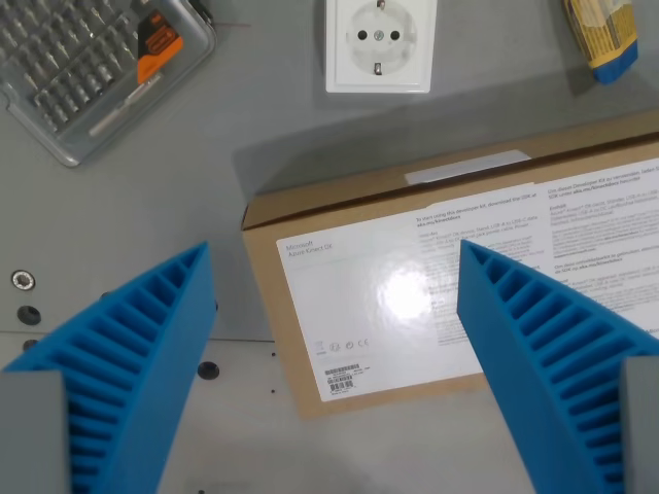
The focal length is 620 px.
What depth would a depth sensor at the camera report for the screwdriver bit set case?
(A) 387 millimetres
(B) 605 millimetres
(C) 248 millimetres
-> (A)
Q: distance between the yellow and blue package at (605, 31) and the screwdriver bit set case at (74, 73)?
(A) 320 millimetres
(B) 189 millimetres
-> (A)
